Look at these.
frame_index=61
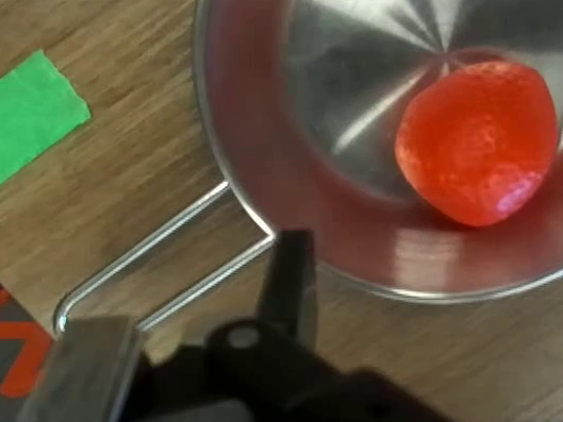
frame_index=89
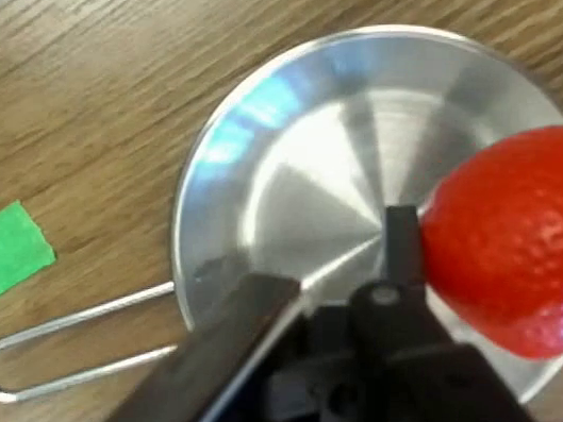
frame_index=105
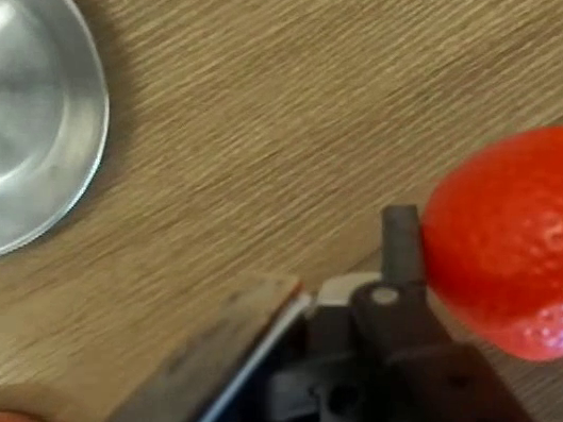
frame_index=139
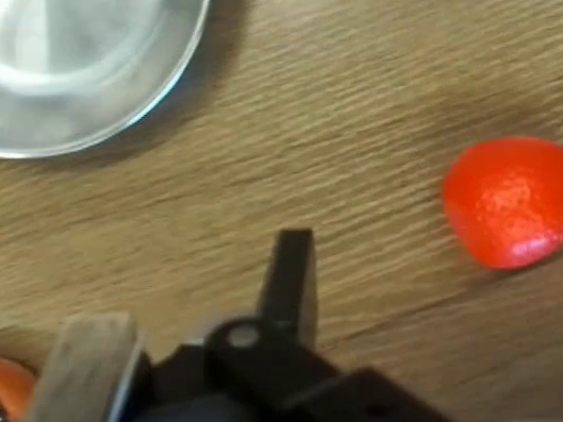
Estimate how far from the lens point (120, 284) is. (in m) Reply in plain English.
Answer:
Maybe 0.310 meters.
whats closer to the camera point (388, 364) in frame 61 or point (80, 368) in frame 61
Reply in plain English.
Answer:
Point (80, 368) in frame 61, by the look of it.
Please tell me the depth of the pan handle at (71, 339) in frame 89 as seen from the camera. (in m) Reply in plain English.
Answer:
The camera is 0.300 meters from the pan handle at (71, 339) in frame 89.
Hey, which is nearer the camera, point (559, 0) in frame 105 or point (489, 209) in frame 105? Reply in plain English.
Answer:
It looks like point (489, 209) in frame 105 is nearer.
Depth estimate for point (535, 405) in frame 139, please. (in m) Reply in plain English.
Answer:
About 0.285 meters.
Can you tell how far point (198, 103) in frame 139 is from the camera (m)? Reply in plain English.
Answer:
Approximately 0.293 meters.
